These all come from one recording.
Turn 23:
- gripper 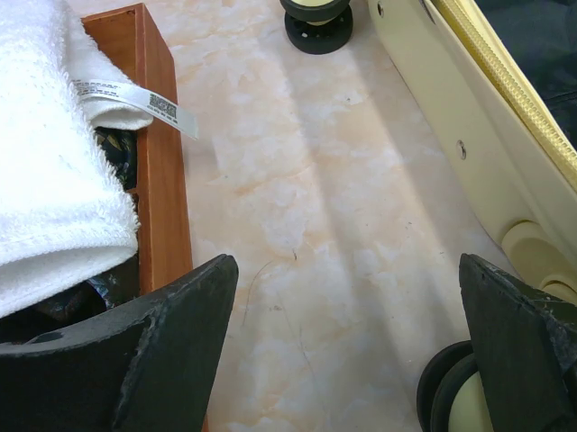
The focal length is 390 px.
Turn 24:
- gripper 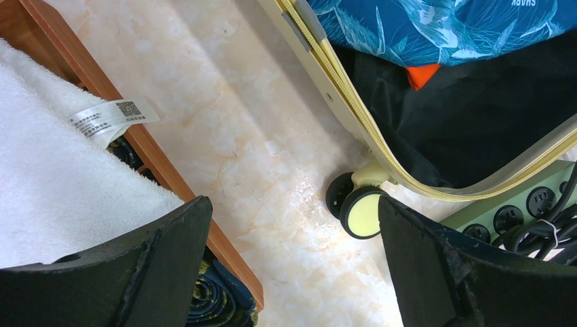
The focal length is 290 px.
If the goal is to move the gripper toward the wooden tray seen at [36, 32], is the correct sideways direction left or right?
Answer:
left
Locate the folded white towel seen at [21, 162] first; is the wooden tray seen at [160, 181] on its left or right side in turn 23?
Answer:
right
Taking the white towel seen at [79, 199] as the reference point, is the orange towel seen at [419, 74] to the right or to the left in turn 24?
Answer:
right
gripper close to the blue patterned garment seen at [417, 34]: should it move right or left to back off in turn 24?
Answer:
left
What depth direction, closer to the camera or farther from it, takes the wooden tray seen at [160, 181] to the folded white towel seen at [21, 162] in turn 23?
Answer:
closer
